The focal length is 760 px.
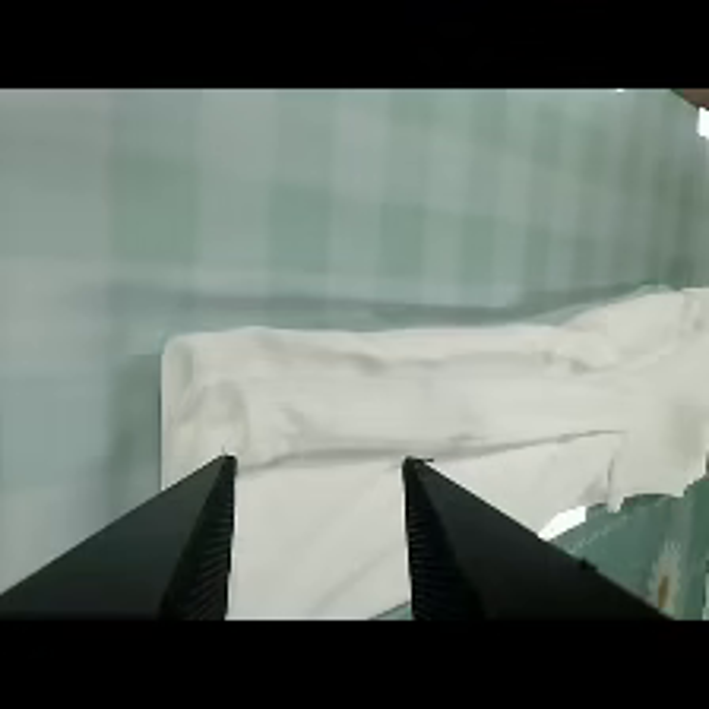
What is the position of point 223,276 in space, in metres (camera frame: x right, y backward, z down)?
(-0.043, -0.307, -0.036)

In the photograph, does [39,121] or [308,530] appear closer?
[39,121]

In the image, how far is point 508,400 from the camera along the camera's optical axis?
1.509ft

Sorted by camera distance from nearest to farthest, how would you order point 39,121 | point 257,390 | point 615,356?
point 39,121 → point 257,390 → point 615,356

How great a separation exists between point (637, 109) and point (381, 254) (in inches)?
13.73

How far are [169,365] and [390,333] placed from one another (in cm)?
14.1

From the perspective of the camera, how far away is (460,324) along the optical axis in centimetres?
44.8

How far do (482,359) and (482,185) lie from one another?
0.102 m

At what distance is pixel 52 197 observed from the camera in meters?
0.249

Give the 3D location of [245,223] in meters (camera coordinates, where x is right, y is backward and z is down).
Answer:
(-0.035, -0.312, -0.059)

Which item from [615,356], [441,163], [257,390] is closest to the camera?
[257,390]

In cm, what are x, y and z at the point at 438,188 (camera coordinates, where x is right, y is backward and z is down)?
(5.9, -41.2, -9.7)

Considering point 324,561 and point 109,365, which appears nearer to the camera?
point 109,365

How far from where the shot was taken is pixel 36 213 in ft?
0.805

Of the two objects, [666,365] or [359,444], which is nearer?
[359,444]

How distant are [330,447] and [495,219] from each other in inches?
7.89

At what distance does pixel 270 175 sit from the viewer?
12.54 inches

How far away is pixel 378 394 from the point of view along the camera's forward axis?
1.197 ft

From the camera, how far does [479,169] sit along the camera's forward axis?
441 millimetres

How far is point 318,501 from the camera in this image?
0.352 meters

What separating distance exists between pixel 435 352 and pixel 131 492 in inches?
7.38

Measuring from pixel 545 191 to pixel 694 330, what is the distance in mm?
333

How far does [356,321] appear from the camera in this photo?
374 millimetres
